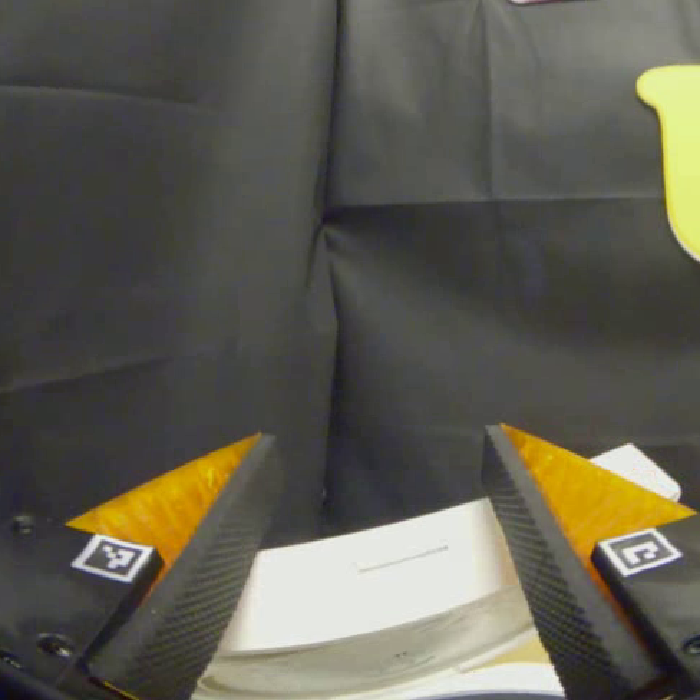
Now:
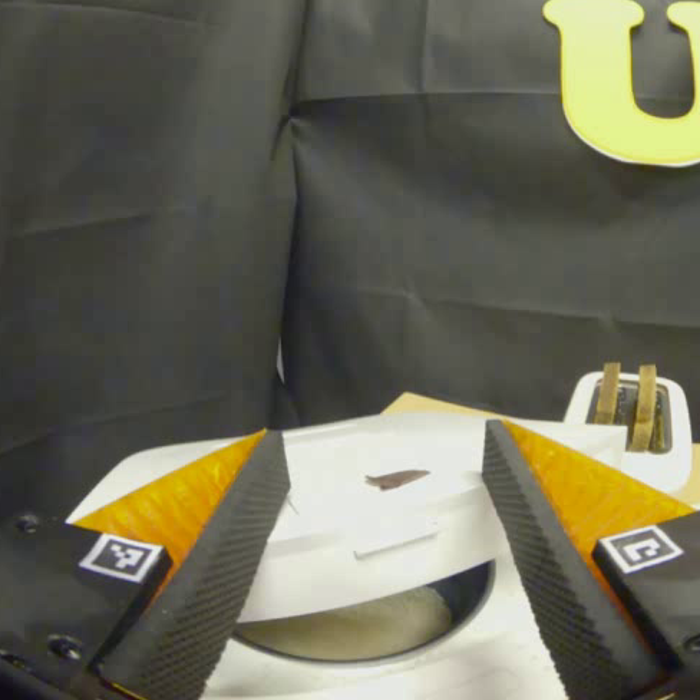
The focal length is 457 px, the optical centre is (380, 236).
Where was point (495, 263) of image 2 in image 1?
[586, 399]
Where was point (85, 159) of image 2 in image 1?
[71, 297]
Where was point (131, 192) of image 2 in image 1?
[135, 334]
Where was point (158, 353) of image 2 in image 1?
hidden
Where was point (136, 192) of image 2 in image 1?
[142, 334]
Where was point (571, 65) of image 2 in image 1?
[674, 158]
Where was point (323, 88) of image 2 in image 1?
[364, 190]
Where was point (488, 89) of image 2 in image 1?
[576, 194]
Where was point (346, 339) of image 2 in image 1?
[403, 475]
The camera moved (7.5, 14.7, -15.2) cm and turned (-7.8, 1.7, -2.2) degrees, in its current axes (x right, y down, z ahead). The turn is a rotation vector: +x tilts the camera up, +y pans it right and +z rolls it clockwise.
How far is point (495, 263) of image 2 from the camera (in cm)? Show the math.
In image 1: (586, 399)
Lens distortion: too large to triangulate
Estimated depth ~ 78.1 cm
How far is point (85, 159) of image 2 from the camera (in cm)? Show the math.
In image 1: (71, 297)
Lens distortion: too large to triangulate
Estimated depth ~ 62.0 cm
